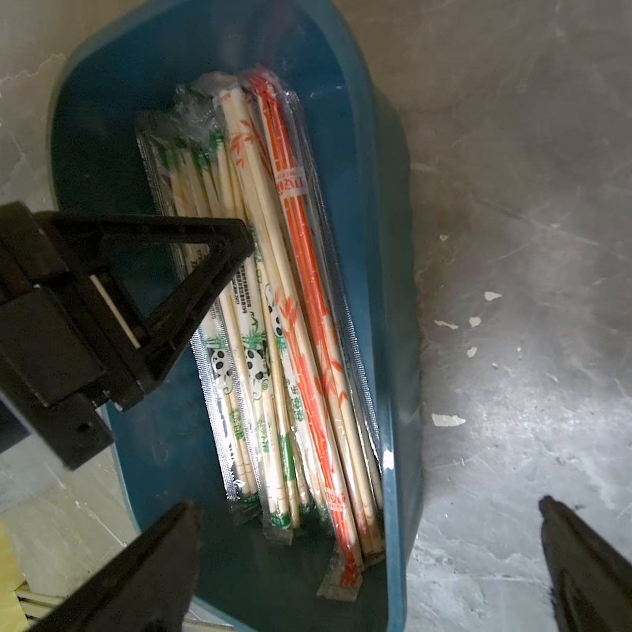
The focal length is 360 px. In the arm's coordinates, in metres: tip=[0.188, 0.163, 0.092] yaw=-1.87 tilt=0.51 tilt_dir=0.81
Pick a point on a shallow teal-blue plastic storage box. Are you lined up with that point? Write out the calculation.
Shallow teal-blue plastic storage box: at (177, 40)
Where the gripper would land: (385, 475)
Gap right in the image ≈ -0.098 m
Gap up in the image ≈ 0.135 m
Image right, in the arm's axes = (cos(yaw), sin(yaw)) = (cos(-1.87), sin(-1.87)) = (-0.295, -0.956)
Image up, in the arm's axes = (-sin(yaw), cos(yaw)) = (0.956, -0.295)
Move = gap right × image right + gap up × image up = -0.098 × (-0.295, -0.956) + 0.135 × (0.956, -0.295) = (0.158, 0.054) m
Target = tip + move = (0.188, 0.163) + (0.158, 0.054) = (0.346, 0.217) m
Distance to move = √(0.158² + 0.054²) = 0.167 m
Lined up (within 0.02 m)? 0.167 ≥ 0.02, so no
